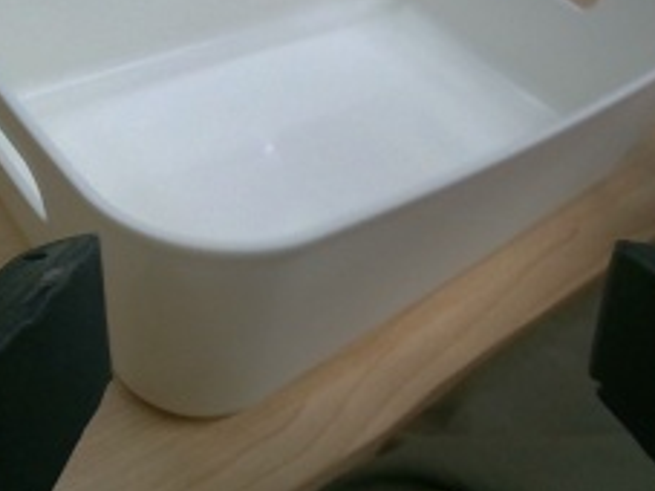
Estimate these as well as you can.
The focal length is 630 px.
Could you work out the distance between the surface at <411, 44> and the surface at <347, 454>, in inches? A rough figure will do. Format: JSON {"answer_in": 10}
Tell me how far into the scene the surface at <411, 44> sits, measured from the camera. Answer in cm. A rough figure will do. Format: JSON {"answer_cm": 36}
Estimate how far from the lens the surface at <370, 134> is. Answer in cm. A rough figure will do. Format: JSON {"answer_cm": 30}
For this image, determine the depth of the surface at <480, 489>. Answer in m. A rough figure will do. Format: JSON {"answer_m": 0.16}
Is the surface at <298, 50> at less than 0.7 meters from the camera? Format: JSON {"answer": true}
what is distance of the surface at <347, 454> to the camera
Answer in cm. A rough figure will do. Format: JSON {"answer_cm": 20}
